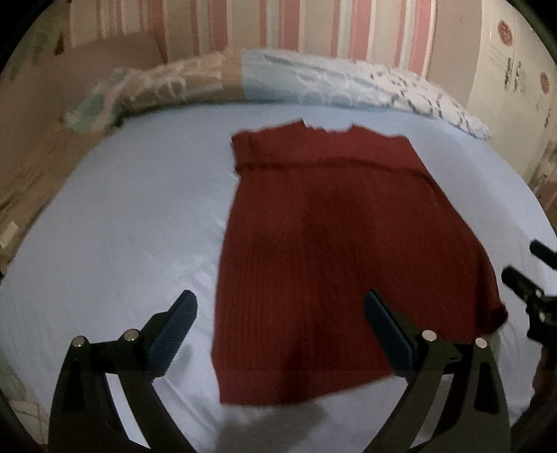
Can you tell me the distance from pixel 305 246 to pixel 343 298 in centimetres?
7.5

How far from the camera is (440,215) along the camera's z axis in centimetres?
29.6

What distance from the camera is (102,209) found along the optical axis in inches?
12.24

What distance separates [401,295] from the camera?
0.208 meters

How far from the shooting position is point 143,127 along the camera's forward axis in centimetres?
57.1

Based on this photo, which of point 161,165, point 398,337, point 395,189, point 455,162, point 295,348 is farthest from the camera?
point 455,162

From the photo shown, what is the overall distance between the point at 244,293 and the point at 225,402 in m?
0.115

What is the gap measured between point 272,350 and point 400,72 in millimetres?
1304

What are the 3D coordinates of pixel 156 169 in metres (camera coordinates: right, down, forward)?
(-0.257, -0.126, 0.389)

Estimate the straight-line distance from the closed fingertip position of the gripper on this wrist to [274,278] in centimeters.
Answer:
9.5

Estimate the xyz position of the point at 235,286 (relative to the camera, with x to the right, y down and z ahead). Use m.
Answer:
(-0.045, 0.059, 0.216)

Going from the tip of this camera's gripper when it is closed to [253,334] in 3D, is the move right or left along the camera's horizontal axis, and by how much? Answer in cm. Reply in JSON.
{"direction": "left", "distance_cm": 2.3}

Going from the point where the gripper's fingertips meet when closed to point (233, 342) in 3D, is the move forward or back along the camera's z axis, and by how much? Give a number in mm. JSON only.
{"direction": "forward", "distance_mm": 47}

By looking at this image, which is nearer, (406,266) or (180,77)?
(406,266)

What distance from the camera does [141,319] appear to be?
193 millimetres

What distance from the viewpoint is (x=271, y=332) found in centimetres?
18.6

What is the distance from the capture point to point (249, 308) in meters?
0.200

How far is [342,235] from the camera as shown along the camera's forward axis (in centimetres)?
26.6

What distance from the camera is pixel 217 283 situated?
0.217 meters

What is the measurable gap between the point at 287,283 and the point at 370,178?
0.249 meters

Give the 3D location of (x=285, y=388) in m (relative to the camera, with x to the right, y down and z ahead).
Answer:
(0.006, 0.140, 0.152)

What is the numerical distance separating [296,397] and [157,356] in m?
0.146

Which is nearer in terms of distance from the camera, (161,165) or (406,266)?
(406,266)

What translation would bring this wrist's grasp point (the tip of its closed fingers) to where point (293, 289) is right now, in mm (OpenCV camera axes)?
(16, 27, 85)

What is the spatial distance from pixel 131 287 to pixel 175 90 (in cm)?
74.2

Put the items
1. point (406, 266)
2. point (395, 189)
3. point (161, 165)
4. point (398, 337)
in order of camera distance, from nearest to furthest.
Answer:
point (398, 337), point (406, 266), point (395, 189), point (161, 165)

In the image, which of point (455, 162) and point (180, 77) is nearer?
point (455, 162)
